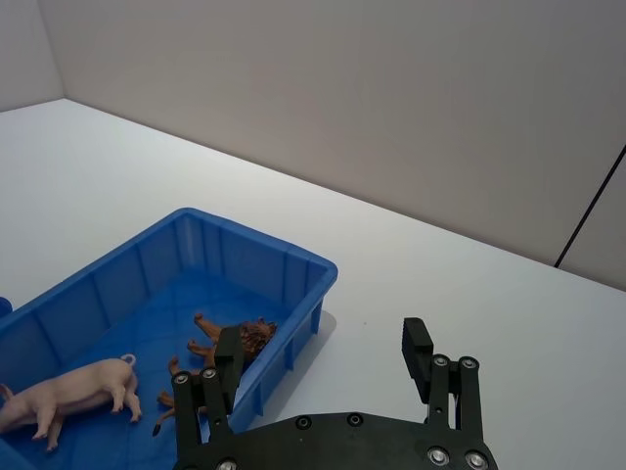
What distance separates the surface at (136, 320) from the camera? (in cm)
Roughly 35.5 cm.
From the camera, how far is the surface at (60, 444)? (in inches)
Depth: 10.5 in.
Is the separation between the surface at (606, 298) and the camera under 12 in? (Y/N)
N
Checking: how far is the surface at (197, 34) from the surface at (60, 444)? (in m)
Straight line: 0.556 m.
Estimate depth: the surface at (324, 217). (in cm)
The depth is 53.1 cm.
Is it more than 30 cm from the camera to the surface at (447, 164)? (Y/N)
Y
